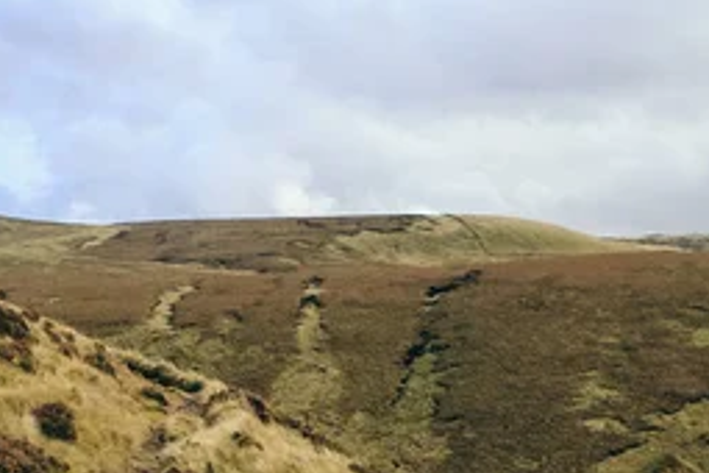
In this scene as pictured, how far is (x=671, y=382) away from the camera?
66.9 m

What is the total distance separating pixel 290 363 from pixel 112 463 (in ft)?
150

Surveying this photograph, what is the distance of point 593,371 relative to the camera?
68.7m

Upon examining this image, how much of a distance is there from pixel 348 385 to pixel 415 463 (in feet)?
44.3

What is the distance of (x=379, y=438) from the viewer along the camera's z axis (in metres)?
61.6

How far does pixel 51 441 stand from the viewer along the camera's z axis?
26892 millimetres

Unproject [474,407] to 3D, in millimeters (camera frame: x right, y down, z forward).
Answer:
(7953, 11611, 64230)

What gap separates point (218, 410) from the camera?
3863 centimetres

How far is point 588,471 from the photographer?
181 feet

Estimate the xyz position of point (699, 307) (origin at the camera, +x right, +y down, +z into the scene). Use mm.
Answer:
(28455, 6099, 81303)

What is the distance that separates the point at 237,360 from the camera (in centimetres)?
7485

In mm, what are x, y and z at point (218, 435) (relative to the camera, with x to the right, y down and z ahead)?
(-4666, 6806, 31847)

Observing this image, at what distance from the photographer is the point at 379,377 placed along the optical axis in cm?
7127

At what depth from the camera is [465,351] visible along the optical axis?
73645 mm
